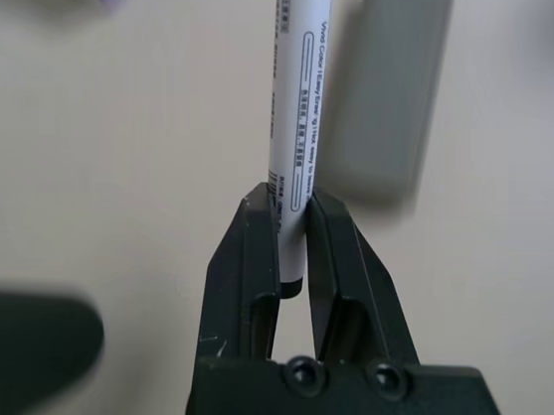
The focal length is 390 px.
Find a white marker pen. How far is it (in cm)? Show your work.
Position in the image: (299, 97)
Opposite edges: (271, 114), (319, 117)
Size in the image = sqrt((319 - 271)^2 + (117 - 114)^2) = 48 px
Real size ≈ 1.3 cm
Depth = focal length * real size / size in the image = 390 * 1.3 / 48 = 10.6 cm
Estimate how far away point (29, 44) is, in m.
0.329
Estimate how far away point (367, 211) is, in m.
0.257
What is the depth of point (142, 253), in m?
0.269
